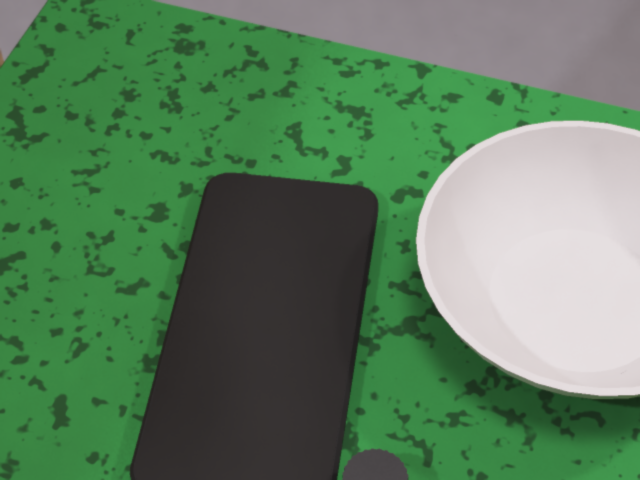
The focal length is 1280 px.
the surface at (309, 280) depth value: 51.1 centimeters
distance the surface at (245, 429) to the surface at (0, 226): 15.0 centimeters
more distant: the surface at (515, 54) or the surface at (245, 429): the surface at (515, 54)
